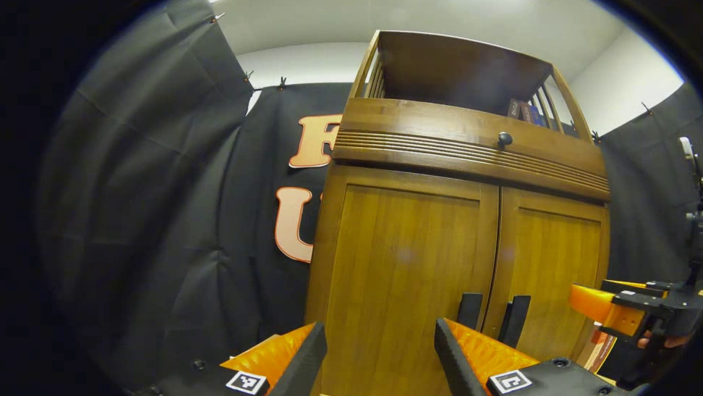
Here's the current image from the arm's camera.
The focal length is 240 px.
**Question:** Please tell me the depth of the spot at pixel (349, 74) as seen from the camera.
1) 319.1 centimetres
2) 192.2 centimetres
3) 115.8 centimetres
**Answer:** 3

**Question:** Please tell me the depth of the spot at pixel (233, 171) as seen from the camera.
1) 415.6 centimetres
2) 869.8 centimetres
3) 94.9 centimetres
4) 198.6 centimetres
**Answer:** 3

**Question:** Please tell me the depth of the spot at pixel (350, 243) as seen from the camera.
1) 33.4 centimetres
2) 15.3 centimetres
**Answer:** 1

